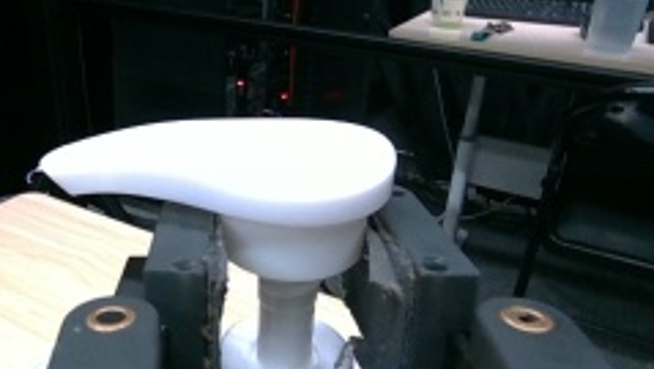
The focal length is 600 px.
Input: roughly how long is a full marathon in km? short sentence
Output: A marathon is about 42.2 km long.
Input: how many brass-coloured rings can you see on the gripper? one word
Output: Two
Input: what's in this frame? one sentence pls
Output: A dark gripper is closed around a smooth white part with a teardrop-shaped top, with a light wood surface below and a cluttered, dim room behind.
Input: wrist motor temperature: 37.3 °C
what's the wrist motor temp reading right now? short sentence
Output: The wrist motor temperature reads 37.3 °C.
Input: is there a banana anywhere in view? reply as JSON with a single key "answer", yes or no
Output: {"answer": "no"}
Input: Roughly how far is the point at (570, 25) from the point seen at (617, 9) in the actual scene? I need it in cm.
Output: Approximately 26 centimetres
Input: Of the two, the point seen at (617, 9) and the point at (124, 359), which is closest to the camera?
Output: The point at (124, 359)
